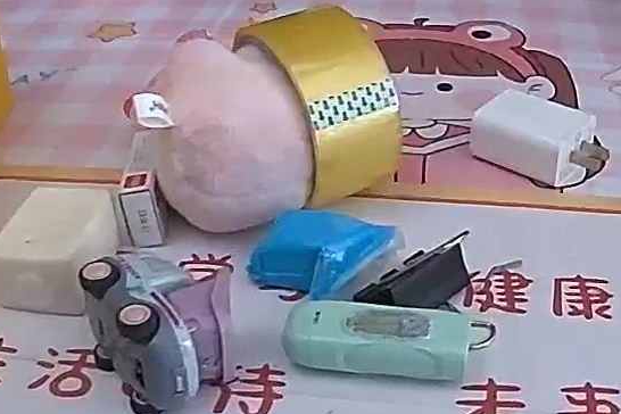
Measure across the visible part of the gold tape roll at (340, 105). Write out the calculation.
Actual size ≈ 8.5 cm
Opposite edges: (295, 12), (368, 187)
Size in the image = sqrt((368 - 295)^2 + (187 - 12)^2) = 190 px
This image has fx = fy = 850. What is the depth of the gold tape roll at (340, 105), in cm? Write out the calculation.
Distance = focal length * actual size / size in the image = 850 * 8.5 / 190 = 38.0 cm
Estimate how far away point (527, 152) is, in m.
0.41
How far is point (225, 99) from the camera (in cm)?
33.9
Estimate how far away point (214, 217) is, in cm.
35.9
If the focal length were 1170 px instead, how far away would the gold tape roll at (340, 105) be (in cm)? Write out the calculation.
Distance = focal length * actual size / size in the image = 1170 * 8.5 / 190 = 52.3 cm
